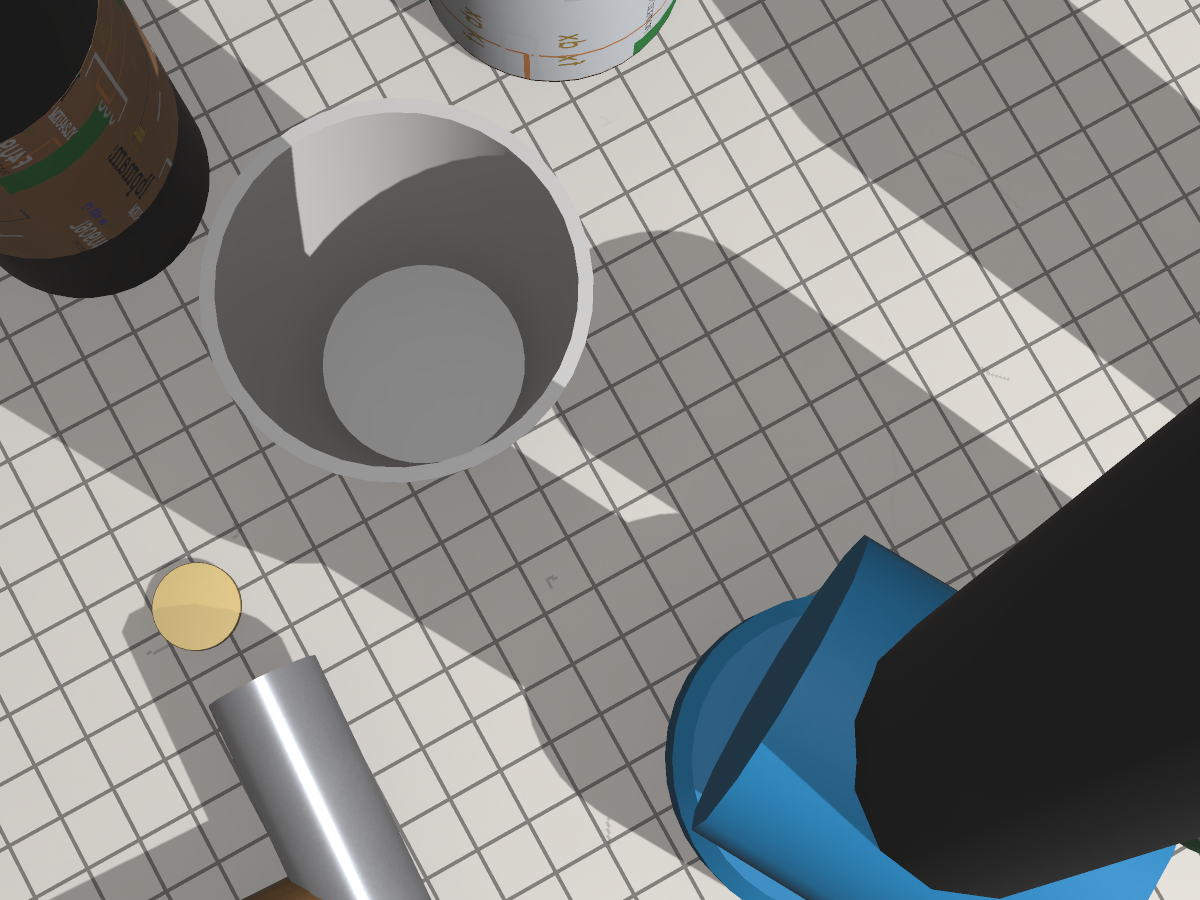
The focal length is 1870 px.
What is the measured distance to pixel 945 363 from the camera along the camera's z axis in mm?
459

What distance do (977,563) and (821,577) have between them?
3.8 centimetres

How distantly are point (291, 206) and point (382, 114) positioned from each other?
0.032 metres

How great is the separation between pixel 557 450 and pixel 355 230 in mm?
73

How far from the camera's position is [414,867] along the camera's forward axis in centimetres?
42.4

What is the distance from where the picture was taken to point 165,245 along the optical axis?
1.459ft

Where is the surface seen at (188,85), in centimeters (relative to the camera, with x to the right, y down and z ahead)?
(-10.2, -9.0, 46.4)

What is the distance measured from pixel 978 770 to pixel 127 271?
0.273 meters

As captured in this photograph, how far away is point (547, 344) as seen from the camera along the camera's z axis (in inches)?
16.25

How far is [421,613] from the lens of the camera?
44.7 centimetres

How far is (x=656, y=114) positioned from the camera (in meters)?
0.466

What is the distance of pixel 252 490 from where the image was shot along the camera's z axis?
450mm

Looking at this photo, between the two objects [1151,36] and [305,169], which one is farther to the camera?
[1151,36]

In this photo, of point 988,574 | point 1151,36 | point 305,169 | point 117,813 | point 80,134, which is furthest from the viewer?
point 1151,36

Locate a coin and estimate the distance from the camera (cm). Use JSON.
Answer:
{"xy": [196, 606], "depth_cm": 44.4}

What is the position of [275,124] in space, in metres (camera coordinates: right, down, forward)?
(-0.080, -0.081, 0.463)

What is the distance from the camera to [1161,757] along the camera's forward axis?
0.198 meters

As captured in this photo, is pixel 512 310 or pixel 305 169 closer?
pixel 305 169
